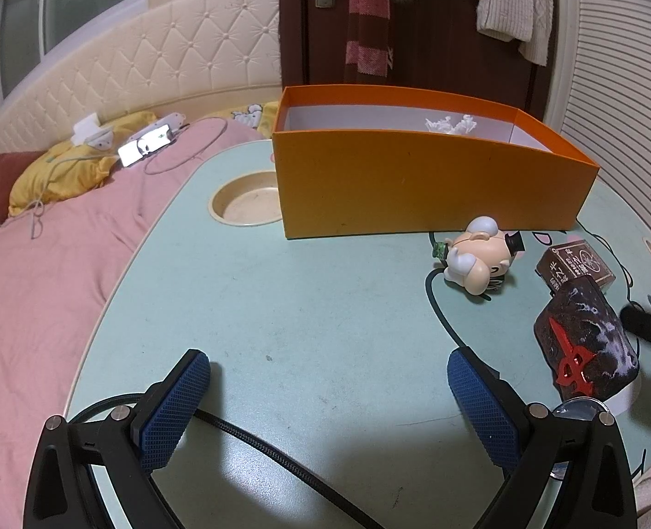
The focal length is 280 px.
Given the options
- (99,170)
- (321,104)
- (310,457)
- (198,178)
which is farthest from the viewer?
(99,170)

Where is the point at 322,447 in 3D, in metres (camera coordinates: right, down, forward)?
(-0.001, 0.065, 0.087)

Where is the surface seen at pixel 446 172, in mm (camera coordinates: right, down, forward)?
(67, -51, 140)

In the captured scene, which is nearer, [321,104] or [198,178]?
[321,104]

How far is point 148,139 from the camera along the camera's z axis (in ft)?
1.964

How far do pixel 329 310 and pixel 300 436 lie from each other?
0.061m

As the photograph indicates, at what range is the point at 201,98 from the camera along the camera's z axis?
2.222 feet

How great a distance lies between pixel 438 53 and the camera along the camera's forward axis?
560mm

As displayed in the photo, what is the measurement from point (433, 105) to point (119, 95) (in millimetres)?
986

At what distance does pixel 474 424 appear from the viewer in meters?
0.076

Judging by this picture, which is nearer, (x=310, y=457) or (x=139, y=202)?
(x=310, y=457)

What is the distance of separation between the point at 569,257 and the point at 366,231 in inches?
5.27

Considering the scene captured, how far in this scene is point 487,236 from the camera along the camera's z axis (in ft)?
0.401

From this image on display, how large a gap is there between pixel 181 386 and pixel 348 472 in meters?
0.065

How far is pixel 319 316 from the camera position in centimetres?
13.1

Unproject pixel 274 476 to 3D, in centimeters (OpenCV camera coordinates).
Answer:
(-1.8, 7.4, 7.8)

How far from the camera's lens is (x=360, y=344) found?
12.0cm

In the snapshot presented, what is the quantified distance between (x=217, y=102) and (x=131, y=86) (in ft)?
1.097

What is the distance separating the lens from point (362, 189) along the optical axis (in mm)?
147

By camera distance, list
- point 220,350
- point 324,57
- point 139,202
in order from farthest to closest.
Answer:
1. point 324,57
2. point 139,202
3. point 220,350

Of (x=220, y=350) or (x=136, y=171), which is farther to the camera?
(x=136, y=171)

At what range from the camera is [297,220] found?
0.161 m

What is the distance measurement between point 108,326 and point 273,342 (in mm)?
99
